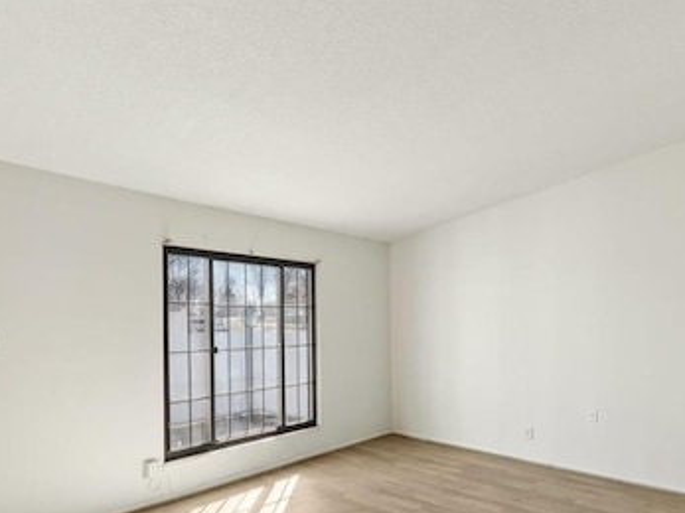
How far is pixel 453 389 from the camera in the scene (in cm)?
566

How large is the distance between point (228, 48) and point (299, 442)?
3856 mm

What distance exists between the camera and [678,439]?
4.17m

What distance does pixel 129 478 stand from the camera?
11.3 ft

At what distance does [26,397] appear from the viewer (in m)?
3.02

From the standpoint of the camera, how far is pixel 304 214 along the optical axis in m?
4.96

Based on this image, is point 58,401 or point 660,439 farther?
point 660,439

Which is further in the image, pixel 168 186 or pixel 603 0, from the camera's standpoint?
pixel 168 186

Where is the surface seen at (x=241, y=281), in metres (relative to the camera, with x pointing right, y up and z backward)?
(-0.99, -0.26, -4.70)

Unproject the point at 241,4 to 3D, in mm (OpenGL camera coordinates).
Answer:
(-437, 1031, -2201)

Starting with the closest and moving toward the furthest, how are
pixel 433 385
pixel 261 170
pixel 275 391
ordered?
pixel 261 170 → pixel 275 391 → pixel 433 385

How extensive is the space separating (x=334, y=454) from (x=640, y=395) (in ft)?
9.75

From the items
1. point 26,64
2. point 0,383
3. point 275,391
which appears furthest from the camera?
point 275,391

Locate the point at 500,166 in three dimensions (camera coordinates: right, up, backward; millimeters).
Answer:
(1315, 721, -4451)

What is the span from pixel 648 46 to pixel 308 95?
188 cm

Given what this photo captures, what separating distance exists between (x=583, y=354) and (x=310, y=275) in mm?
2809

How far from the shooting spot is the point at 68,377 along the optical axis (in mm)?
3240

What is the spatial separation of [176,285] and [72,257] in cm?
90

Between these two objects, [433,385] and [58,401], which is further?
[433,385]

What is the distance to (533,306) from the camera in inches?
202

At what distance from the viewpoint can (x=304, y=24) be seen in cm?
238

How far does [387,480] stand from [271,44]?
3657 mm

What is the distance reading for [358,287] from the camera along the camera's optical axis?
599 cm
